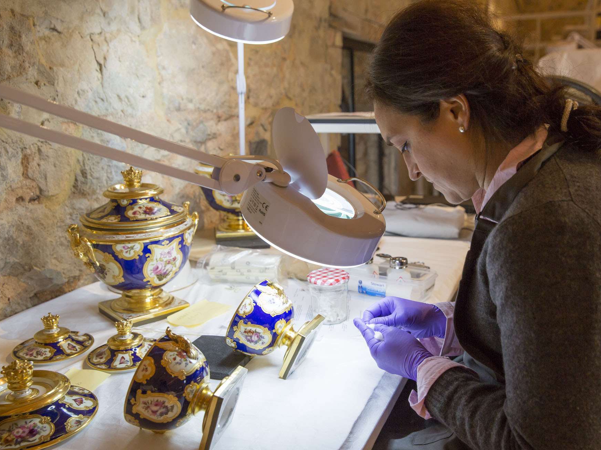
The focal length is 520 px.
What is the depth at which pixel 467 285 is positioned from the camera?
0.86 metres

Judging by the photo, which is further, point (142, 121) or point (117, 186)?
point (142, 121)

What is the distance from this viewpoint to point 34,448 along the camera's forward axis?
2.46ft

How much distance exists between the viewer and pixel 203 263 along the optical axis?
151cm

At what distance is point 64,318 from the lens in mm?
1271

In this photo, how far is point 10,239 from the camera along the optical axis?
129 cm

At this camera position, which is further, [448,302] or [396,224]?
[396,224]

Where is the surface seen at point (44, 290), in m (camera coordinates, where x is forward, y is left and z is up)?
(1.39, 0.68, -0.18)

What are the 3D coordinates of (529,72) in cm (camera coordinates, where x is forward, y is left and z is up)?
(87, -39, 26)

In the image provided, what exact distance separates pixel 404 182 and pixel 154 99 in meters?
3.08

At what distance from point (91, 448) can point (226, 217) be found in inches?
45.3

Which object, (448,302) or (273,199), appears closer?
(273,199)

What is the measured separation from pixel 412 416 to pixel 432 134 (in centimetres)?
63

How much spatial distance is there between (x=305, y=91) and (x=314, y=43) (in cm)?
28

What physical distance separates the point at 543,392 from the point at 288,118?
48cm

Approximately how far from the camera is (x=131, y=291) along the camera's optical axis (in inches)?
49.6

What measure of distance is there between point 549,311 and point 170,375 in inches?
20.9

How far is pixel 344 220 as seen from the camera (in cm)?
70

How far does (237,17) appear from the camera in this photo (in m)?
1.18

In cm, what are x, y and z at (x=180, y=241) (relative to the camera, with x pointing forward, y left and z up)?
(126, 29, -4)

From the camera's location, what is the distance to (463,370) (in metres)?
0.88

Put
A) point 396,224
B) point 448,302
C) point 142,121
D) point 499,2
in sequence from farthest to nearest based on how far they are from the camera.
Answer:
1. point 499,2
2. point 396,224
3. point 142,121
4. point 448,302

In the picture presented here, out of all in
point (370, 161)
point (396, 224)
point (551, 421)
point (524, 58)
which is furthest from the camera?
point (370, 161)
